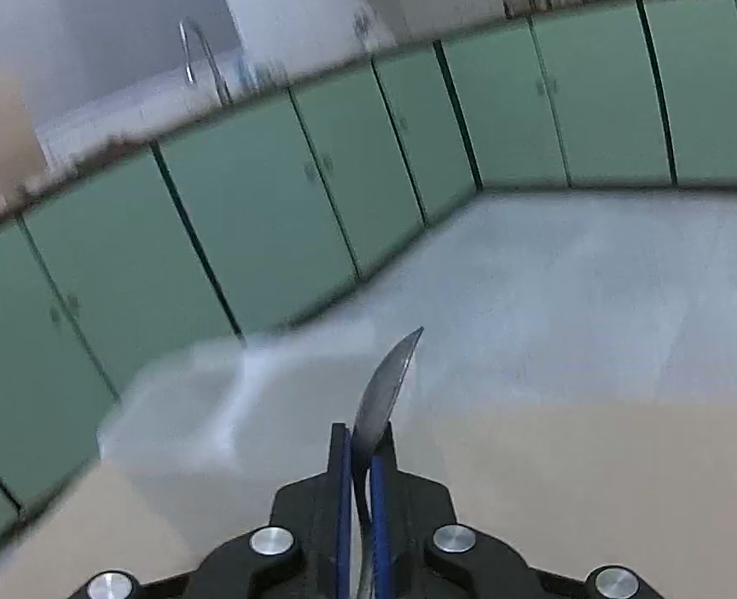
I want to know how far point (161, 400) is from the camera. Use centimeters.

25 cm.

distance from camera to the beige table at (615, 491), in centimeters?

25 cm.

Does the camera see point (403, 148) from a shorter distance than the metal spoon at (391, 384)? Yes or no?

No.

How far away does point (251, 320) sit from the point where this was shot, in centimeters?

162 cm.

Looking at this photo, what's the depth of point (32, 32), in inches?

57 in.

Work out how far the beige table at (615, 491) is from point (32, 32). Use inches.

84 in.

